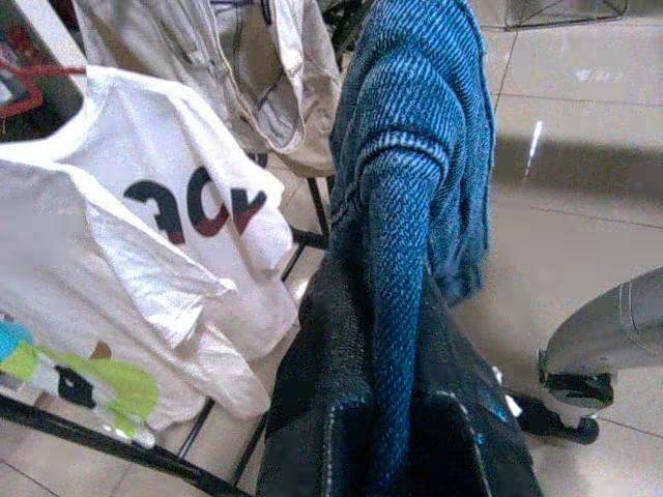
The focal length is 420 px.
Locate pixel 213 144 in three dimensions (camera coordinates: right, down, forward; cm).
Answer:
(-14.2, -12.4, 49.6)

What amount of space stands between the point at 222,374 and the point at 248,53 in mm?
531

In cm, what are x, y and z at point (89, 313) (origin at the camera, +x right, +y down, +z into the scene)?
(-29.8, 7.7, 51.0)

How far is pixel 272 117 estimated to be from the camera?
67.2 centimetres

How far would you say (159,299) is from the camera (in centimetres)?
50.2

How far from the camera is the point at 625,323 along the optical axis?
463 millimetres

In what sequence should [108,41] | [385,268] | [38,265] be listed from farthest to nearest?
[108,41] > [38,265] > [385,268]

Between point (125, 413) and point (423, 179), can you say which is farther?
point (125, 413)

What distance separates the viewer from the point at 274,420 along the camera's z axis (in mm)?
63

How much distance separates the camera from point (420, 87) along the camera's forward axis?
7.6 cm

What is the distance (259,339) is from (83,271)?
1.288 feet

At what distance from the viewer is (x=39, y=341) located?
0.53m

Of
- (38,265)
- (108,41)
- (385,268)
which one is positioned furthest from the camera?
(108,41)

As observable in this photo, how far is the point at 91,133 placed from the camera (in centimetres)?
41.9

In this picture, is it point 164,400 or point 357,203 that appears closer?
point 357,203

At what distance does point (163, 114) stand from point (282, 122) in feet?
0.87

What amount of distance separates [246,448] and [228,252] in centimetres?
52.8

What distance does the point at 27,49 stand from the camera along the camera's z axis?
0.86 m

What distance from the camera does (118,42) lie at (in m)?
0.59

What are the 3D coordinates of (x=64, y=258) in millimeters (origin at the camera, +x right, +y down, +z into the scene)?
(-280, 9, 436)

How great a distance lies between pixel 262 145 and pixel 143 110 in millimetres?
281

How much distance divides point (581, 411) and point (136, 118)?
77.3cm

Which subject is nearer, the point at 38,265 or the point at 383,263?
the point at 383,263
